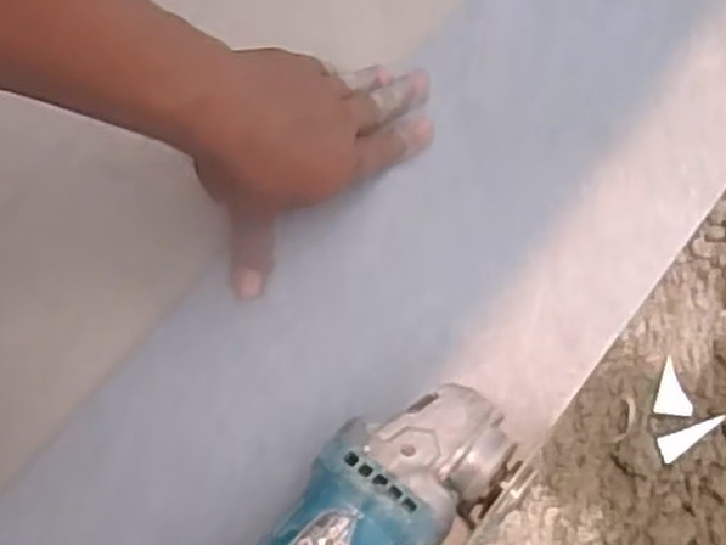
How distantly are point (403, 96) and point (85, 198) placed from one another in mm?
189

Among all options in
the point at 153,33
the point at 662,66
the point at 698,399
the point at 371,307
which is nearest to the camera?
the point at 153,33

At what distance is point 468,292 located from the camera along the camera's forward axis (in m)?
0.52

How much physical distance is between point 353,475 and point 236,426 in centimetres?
9.7

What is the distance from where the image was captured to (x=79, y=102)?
375mm

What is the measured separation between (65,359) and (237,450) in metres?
0.11

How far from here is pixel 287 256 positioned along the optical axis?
0.53 meters

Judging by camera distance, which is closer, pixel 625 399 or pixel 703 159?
pixel 703 159

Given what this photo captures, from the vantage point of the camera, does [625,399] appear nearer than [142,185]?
No

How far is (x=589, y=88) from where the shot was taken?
0.57 m

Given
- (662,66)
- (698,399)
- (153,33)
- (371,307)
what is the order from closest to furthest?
(153,33), (371,307), (662,66), (698,399)

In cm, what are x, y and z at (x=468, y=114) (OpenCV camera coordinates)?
(6.2, -9.2, 56.3)

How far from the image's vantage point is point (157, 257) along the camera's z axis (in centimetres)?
53.6

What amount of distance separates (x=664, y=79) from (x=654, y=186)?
75mm

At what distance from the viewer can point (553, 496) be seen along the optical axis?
24.69 inches

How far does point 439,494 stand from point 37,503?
205 millimetres

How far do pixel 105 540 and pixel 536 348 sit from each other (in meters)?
0.24

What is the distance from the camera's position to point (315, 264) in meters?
0.53

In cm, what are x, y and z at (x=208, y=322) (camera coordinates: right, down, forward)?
(-8.2, 2.7, 51.8)

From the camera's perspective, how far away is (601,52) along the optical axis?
1.891 feet

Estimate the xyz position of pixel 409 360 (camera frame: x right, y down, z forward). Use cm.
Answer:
(2.4, 4.6, 50.1)

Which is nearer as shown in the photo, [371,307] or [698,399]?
[371,307]

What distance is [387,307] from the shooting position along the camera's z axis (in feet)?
1.68
